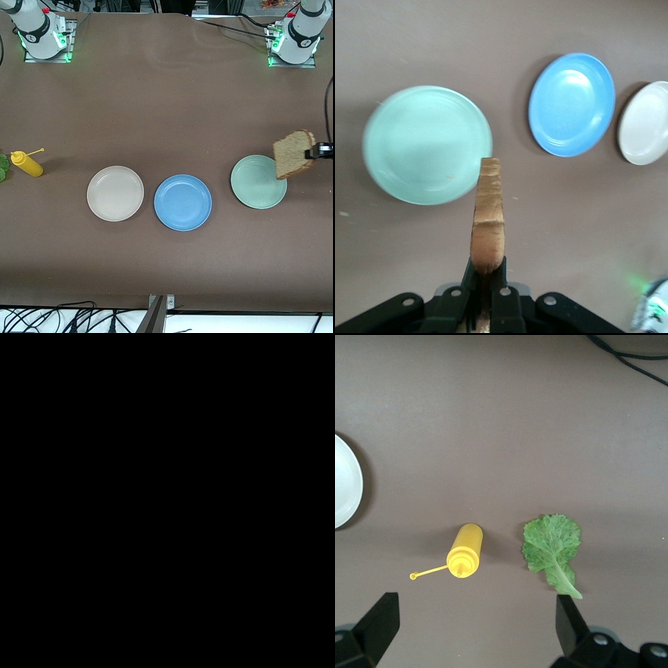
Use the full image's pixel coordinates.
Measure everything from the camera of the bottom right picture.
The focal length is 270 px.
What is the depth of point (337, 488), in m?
0.511
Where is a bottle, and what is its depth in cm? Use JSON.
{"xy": [465, 551], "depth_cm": 38.1}
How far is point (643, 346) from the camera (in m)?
0.461
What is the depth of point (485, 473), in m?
0.503
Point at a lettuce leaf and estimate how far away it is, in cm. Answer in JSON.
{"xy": [553, 545], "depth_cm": 50.3}
